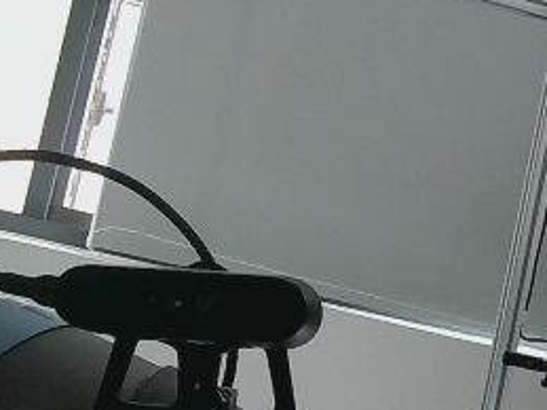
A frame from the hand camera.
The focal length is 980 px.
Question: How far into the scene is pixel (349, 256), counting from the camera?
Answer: ~2.085 metres

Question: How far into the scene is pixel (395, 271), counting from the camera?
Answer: ~2.095 metres

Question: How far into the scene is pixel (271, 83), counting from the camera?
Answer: ~2.077 metres

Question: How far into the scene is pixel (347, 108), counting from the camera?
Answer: ~2.094 metres

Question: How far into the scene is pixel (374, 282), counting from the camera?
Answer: ~2.090 metres

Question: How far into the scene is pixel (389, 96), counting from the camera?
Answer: ~2.105 metres

